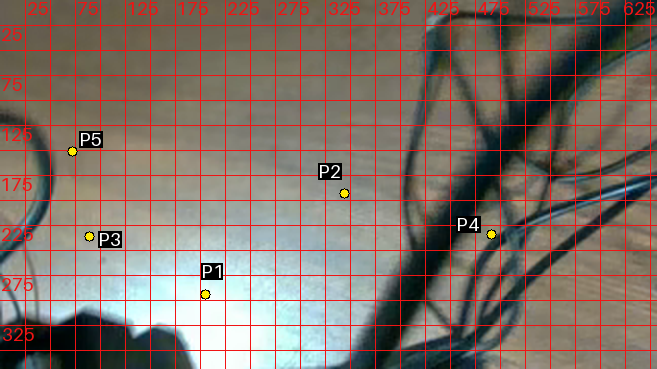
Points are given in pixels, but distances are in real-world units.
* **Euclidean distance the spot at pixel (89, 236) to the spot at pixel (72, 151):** 3 in.
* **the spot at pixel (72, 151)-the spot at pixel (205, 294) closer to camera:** The spot at pixel (205, 294).
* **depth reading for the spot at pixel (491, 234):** 13 in.
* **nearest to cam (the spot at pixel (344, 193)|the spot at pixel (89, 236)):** The spot at pixel (344, 193).
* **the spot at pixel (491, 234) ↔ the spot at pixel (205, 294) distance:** 8 in.
